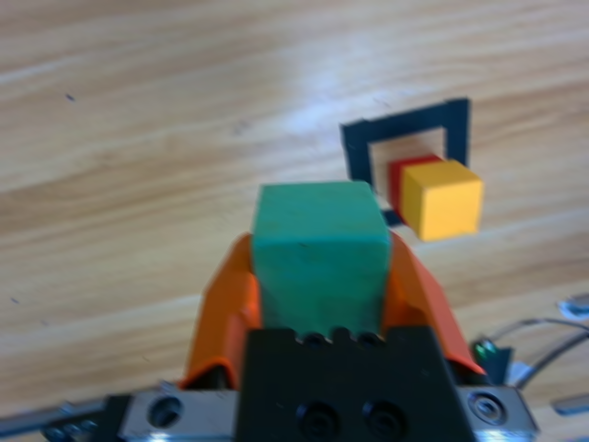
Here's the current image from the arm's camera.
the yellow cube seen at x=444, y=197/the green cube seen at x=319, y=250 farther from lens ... yellow cube
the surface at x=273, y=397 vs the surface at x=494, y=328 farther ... surface at x=494, y=328
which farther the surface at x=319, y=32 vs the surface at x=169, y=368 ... surface at x=169, y=368
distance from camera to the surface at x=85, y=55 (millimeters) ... 245
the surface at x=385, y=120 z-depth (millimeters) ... 283
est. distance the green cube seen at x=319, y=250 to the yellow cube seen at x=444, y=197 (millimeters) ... 152
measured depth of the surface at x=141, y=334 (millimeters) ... 369
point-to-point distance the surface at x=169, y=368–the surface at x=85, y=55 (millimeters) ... 313
